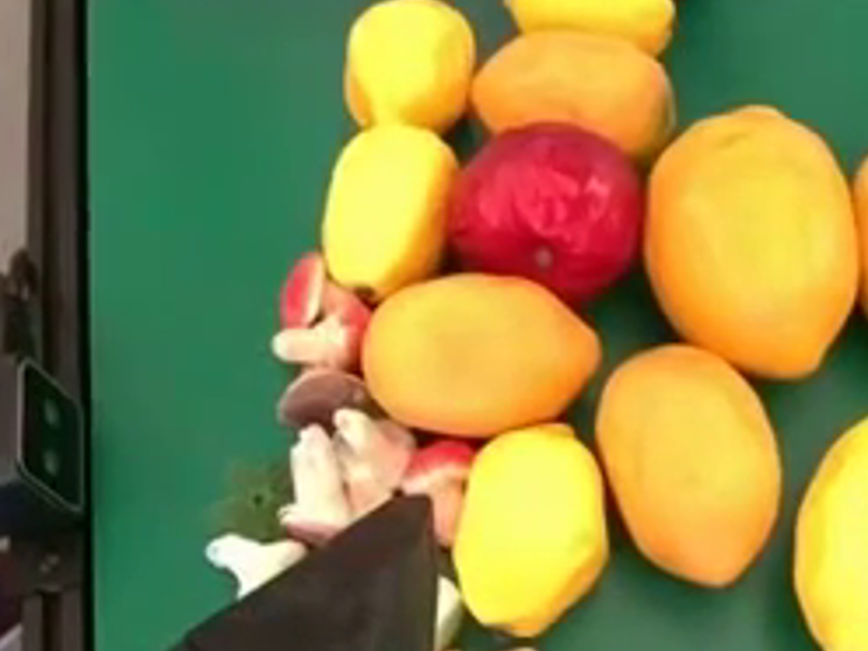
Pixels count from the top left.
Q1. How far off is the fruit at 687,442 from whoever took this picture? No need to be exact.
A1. around 14in

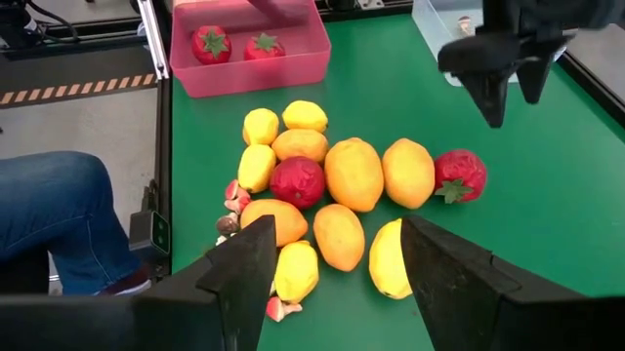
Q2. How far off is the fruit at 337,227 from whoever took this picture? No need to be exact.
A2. around 14in

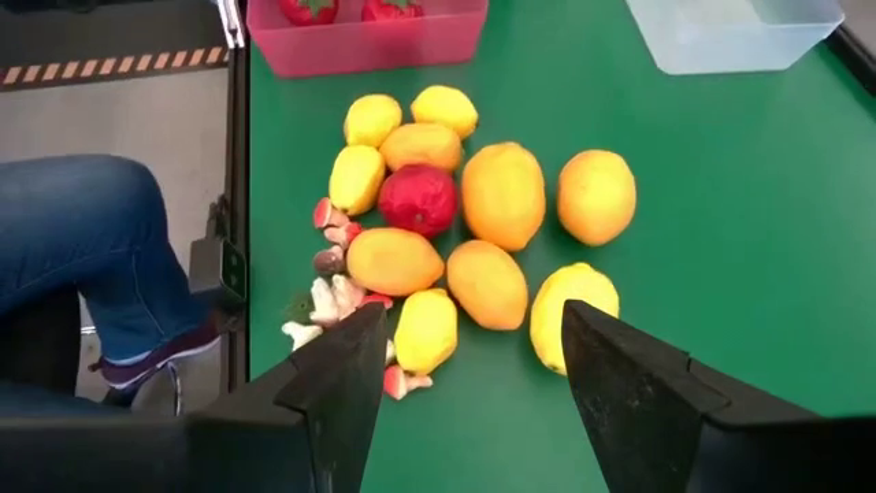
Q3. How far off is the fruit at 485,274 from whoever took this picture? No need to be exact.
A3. around 14in

